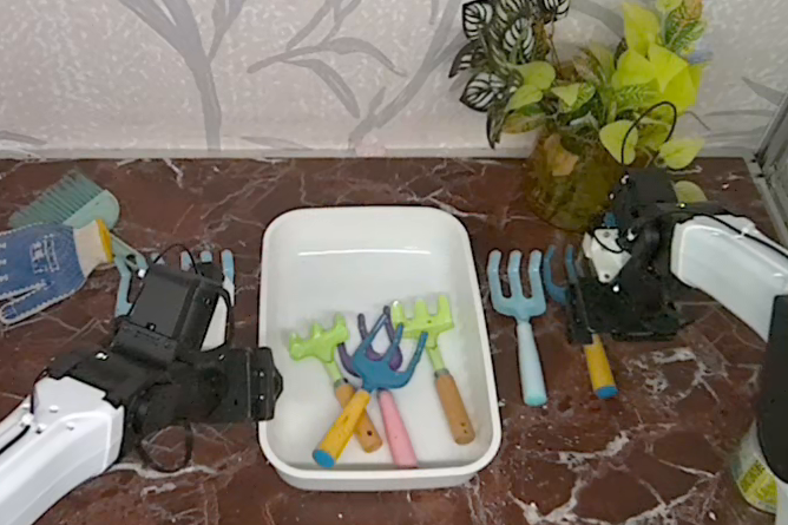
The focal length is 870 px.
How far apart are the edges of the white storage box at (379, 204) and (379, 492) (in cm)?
34.7
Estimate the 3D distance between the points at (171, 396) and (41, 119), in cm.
68.2
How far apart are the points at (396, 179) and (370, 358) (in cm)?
29.8
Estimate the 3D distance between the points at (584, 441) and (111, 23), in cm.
76.4
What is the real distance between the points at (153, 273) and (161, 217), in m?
0.490
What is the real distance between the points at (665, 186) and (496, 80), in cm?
24.5
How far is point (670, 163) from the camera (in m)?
0.950
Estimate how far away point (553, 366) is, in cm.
101.1
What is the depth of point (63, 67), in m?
1.157
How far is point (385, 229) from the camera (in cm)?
105.5
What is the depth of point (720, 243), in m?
0.704
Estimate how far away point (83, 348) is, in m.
0.644
